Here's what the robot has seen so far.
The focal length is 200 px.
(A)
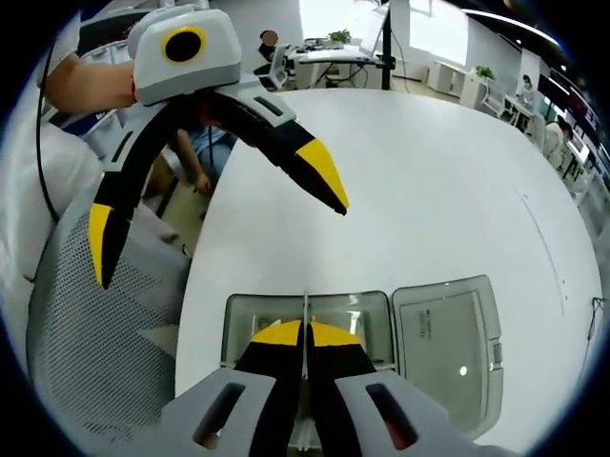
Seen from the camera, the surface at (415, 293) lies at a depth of 13.3 centimetres.
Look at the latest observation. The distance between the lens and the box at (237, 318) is 13.6 centimetres.
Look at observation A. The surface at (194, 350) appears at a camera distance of 15.0 centimetres.
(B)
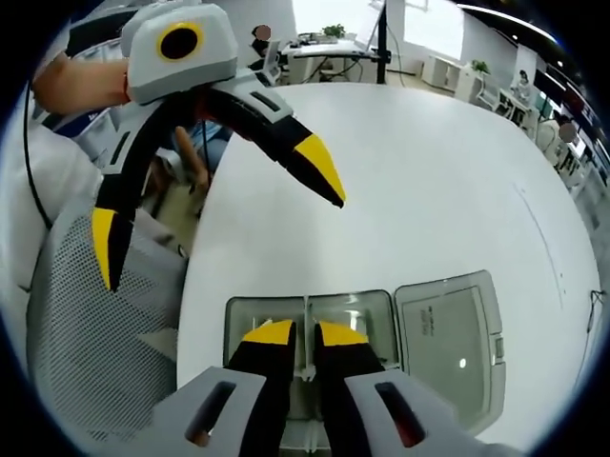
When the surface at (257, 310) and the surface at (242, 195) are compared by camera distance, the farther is the surface at (242, 195).
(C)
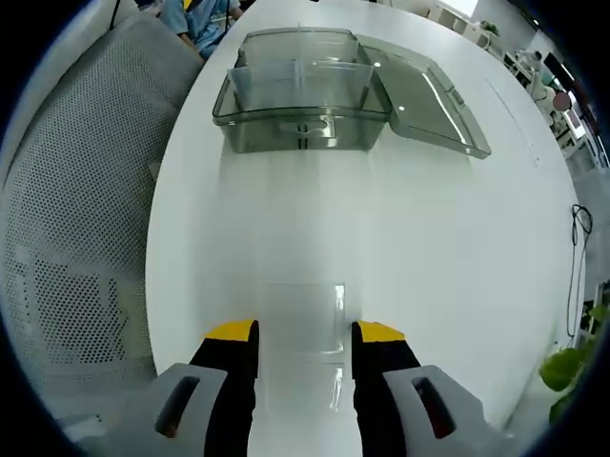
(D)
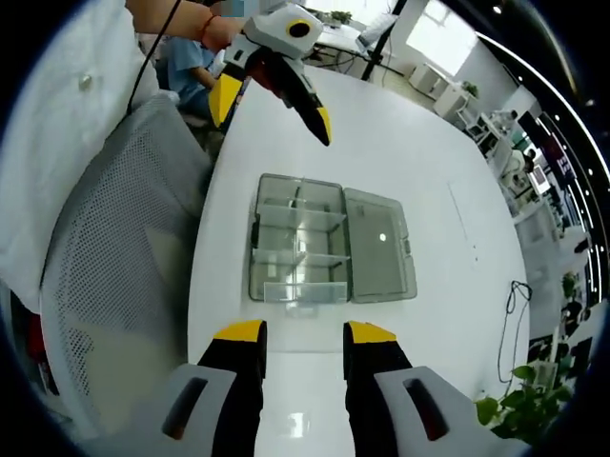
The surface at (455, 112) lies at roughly 231.3 centimetres from the camera.
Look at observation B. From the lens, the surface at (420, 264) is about 17.8 centimetres away.
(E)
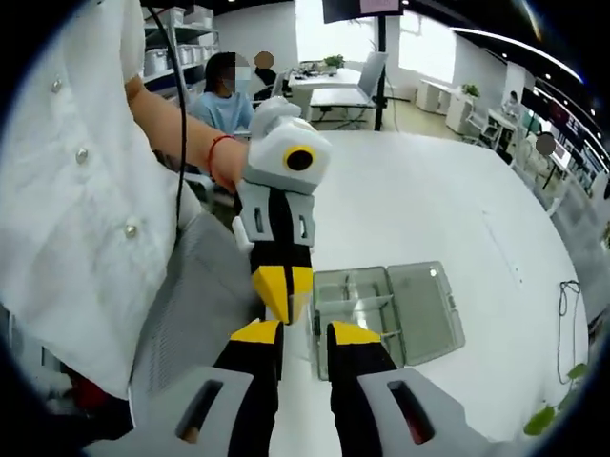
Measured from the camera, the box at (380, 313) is 28.8 centimetres away.
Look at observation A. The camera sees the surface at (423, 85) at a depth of 297.9 centimetres.
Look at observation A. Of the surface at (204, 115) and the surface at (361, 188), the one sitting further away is the surface at (361, 188).
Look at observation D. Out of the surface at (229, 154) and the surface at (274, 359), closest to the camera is the surface at (274, 359).
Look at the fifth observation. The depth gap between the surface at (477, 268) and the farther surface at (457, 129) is 213.6 centimetres.
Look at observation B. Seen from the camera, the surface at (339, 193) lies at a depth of 12.3 centimetres.
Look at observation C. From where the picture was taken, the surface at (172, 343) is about 11.4 centimetres away.
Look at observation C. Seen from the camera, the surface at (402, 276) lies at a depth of 12.6 centimetres.
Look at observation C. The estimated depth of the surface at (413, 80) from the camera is 14.3 centimetres.
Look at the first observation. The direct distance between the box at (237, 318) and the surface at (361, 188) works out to 20.4 centimetres.
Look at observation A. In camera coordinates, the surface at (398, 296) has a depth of 13.2 centimetres.
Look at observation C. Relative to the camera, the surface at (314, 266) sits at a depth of 12.8 centimetres.
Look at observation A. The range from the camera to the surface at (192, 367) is 14.0 centimetres.
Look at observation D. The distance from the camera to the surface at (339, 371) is 21.8 centimetres.
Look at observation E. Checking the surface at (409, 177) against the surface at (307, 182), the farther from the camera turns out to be the surface at (409, 177).
